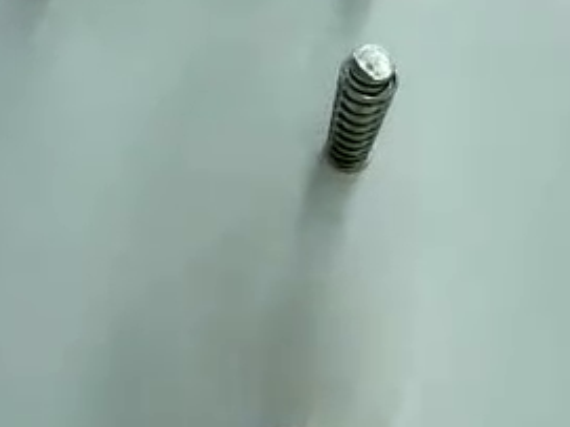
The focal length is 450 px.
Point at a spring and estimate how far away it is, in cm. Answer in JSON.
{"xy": [369, 80], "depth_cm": 10.4}
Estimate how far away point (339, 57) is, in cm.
17.0
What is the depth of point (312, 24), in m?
0.175
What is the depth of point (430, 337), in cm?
14.6
